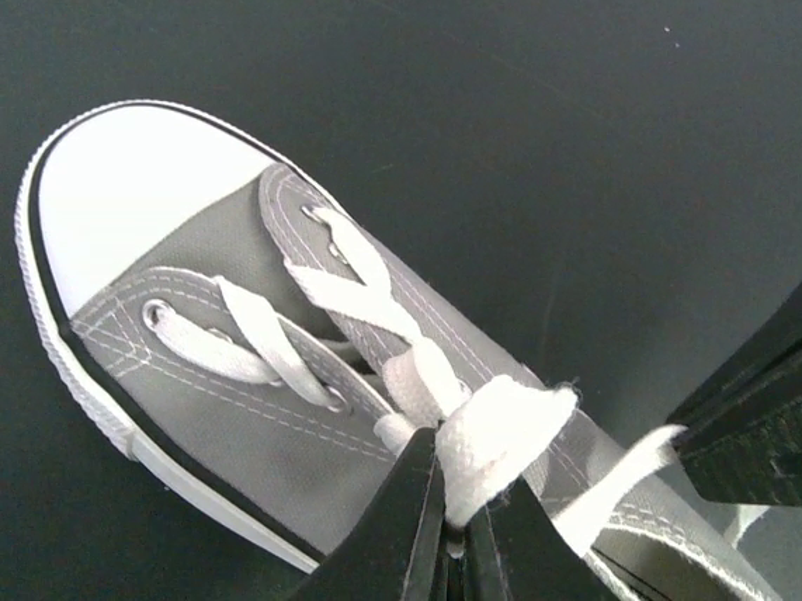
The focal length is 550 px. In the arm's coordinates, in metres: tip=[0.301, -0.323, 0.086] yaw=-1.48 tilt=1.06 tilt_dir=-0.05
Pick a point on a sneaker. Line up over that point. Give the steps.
Sneaker: at (229, 326)
Where the gripper would land: (388, 529)
Error right in the image ≈ -0.048 m
Error up in the image ≈ 0.035 m
Image right, in the arm's axes = (cos(yaw), sin(yaw)) = (cos(-1.48), sin(-1.48)) = (0.091, -0.996)
Image up, in the arm's axes = (-sin(yaw), cos(yaw)) = (0.996, 0.091)
Move = error right * image right + error up * image up = -0.048 * (0.091, -0.996) + 0.035 * (0.996, 0.091) = (0.030, 0.051) m
New position = tip + move = (0.301, -0.323) + (0.030, 0.051) = (0.331, -0.272) m
Distance to move = sqrt(0.030^2 + 0.051^2) = 0.059 m
Already lined up (within 0.02 m)? 0.059 >= 0.02, so no
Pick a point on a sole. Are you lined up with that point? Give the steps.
Sole: at (101, 407)
Where the gripper would land: (388, 529)
Error right in the image ≈ -0.078 m
Error up in the image ≈ 0.021 m
Image right, in the arm's axes = (cos(yaw), sin(yaw)) = (cos(-1.48), sin(-1.48)) = (0.091, -0.996)
Image up, in the arm's axes = (-sin(yaw), cos(yaw)) = (0.996, 0.091)
Move = error right * image right + error up * image up = -0.078 * (0.091, -0.996) + 0.021 * (0.996, 0.091) = (0.014, 0.080) m
New position = tip + move = (0.301, -0.323) + (0.014, 0.080) = (0.315, -0.243) m
Distance to move = sqrt(0.014^2 + 0.080^2) = 0.081 m
Lined up (within 0.02 m)? 0.081 >= 0.02, so no
